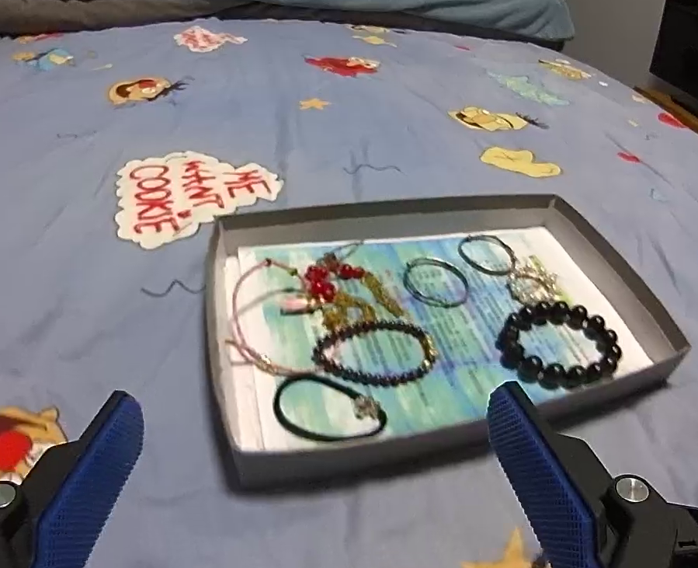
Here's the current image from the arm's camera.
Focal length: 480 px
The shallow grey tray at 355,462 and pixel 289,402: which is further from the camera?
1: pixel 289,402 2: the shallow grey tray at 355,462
1
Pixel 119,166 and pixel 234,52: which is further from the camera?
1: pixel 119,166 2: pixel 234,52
2
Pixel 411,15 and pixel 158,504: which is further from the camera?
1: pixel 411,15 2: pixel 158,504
1
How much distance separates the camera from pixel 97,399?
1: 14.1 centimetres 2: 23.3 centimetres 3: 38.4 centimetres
2
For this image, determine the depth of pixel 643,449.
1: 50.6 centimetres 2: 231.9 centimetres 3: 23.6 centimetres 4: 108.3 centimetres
3
